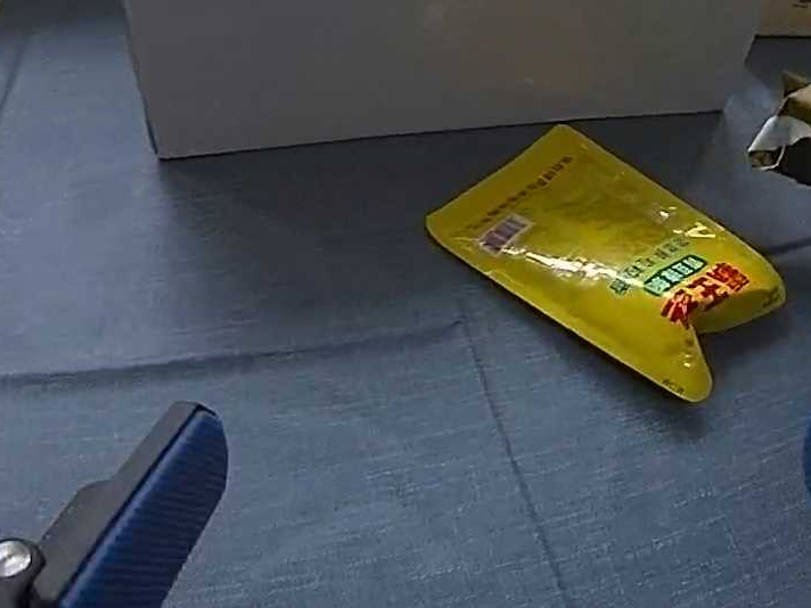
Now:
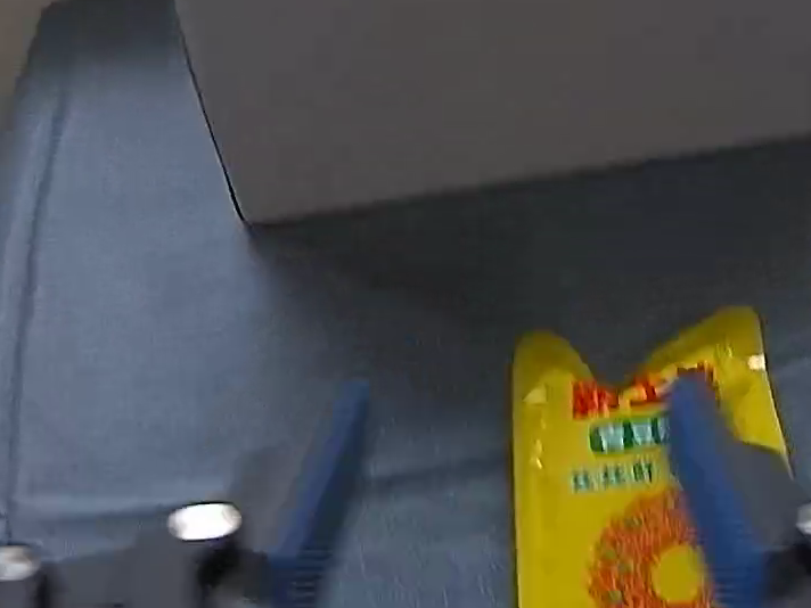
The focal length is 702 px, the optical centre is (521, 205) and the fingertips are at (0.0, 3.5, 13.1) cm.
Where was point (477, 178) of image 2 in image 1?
[354, 132]
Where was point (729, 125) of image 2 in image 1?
[580, 94]
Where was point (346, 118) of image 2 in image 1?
[247, 65]
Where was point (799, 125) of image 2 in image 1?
[652, 102]
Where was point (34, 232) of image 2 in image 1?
out of view
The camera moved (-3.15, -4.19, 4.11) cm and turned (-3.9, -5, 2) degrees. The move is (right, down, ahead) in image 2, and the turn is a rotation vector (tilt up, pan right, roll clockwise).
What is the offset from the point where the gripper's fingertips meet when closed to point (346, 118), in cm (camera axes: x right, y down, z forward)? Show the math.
Match in image 1: (247, 65)
Lens distortion: too large to triangulate
Depth by eye ~ 22.2 cm
Right of the camera ~ -5.7 cm
Down from the camera ~ -2.8 cm
Offset = (right, down, depth) - fingertips = (-5.7, -2.8, 22.2) - (0.0, 3.5, 13.1) = (-5.7, -6.3, 9.1) cm
Would the fingertips close on that exact spot? no
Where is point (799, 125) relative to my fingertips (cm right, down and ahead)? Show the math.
Match in image 1: (652, 102)
Lens distortion: too large to triangulate
Depth by eye ~ 29.3 cm
Right of the camera ~ 12.3 cm
Down from the camera ~ -3.5 cm
Offset = (right, down, depth) - fingertips = (12.3, -3.5, 29.3) - (0.0, 3.5, 13.1) = (12.3, -7.0, 16.2) cm
Would the fingertips close on that exact spot? no
